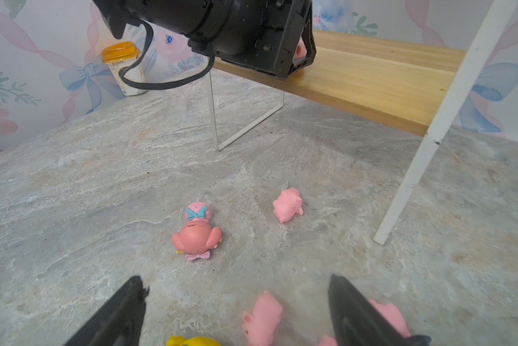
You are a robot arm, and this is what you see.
The pig located at (261, 322) sits 21.7 centimeters from the camera.
To center on the pig located at (261, 322), the arm must translate right.
According to the wrist camera, the pig located at (261, 322) sits relative to the claw's center line at 13.7 centimeters down.
